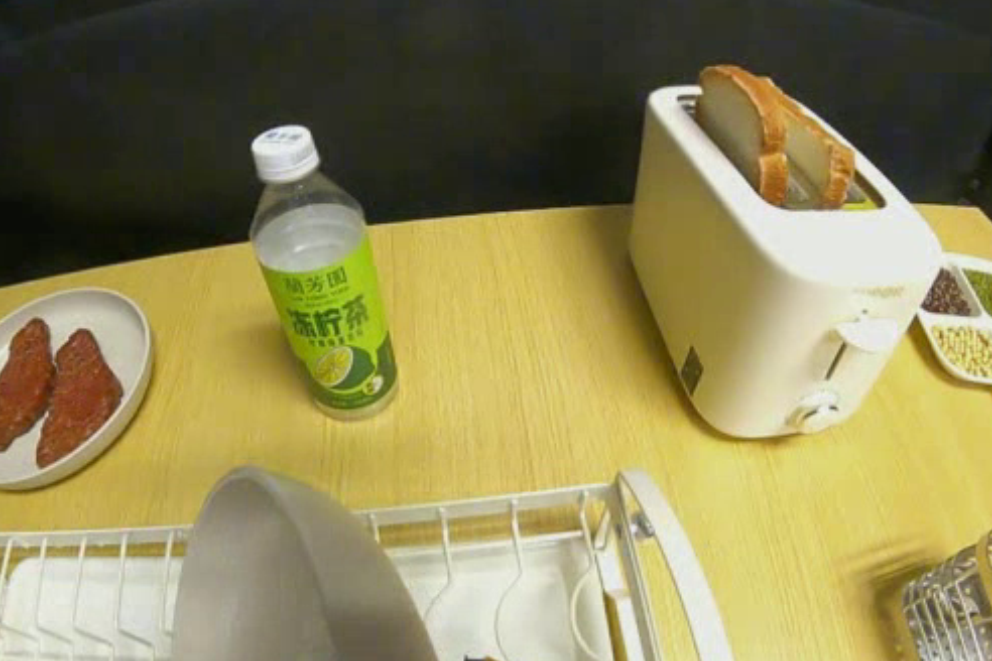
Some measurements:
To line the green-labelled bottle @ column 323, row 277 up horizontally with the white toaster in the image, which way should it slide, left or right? right
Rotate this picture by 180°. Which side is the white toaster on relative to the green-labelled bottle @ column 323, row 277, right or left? left
